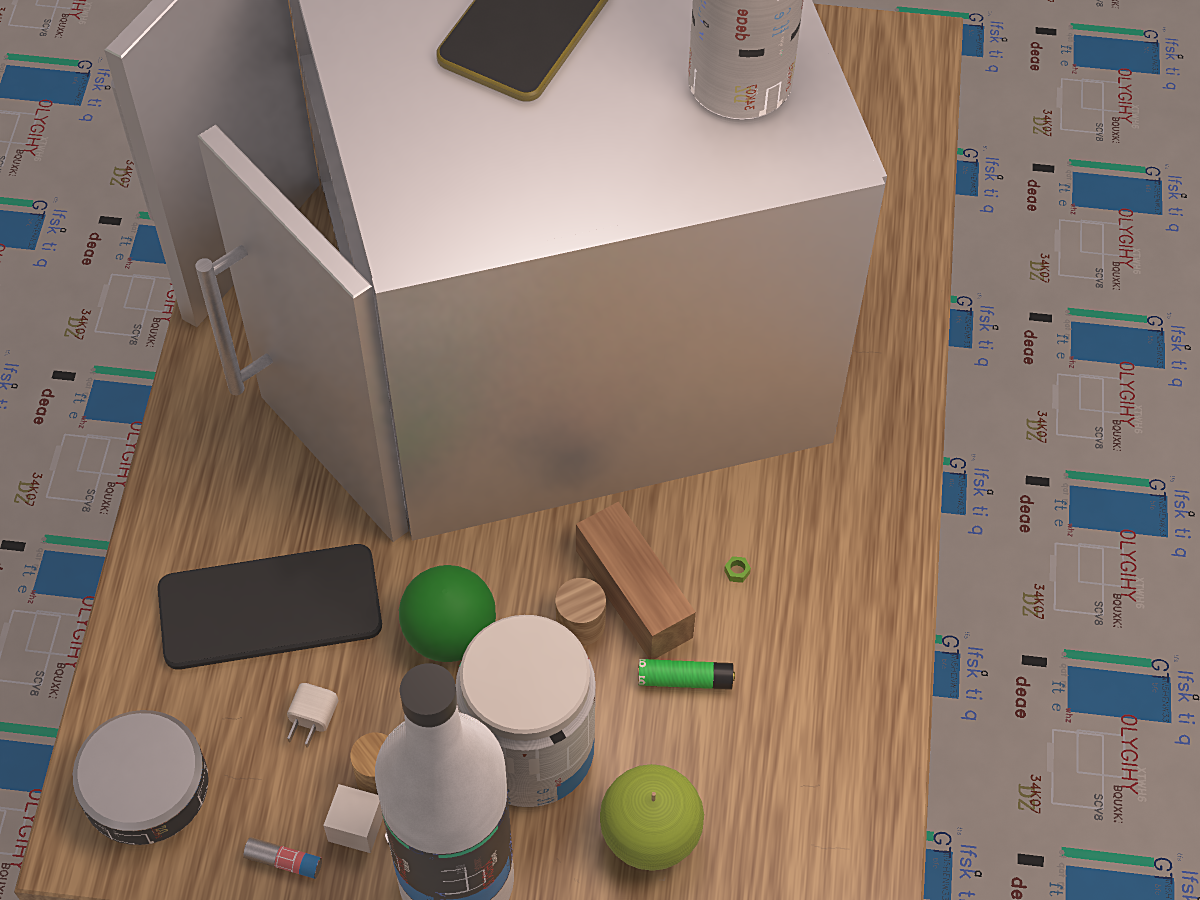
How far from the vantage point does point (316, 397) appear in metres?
1.446

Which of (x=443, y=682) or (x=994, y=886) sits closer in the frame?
(x=443, y=682)

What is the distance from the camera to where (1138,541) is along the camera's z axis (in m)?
2.453

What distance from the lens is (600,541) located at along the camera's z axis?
1.469 m

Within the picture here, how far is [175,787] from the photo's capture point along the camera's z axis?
138.1 cm

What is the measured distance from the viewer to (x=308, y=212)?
1.663 metres

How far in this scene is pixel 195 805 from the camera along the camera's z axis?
1394mm

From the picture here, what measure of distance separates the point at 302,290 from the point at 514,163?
15.6cm

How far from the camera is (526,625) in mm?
1344

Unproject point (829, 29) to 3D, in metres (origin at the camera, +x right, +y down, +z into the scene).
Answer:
(0.192, -0.352, 1.764)

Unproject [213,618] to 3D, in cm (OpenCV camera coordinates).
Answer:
(-27.0, 11.8, 147.3)

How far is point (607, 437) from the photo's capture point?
146.4 cm

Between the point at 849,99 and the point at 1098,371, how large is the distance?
133.1 centimetres

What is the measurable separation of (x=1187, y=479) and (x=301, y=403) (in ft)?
4.452

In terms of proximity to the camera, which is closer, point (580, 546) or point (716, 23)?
point (716, 23)

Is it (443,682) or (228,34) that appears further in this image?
(228,34)

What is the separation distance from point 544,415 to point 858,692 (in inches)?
11.45

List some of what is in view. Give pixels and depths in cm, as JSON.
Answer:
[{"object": "phone", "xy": [268, 606], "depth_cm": 147.8}, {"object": "jar", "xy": [532, 704], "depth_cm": 131.6}]
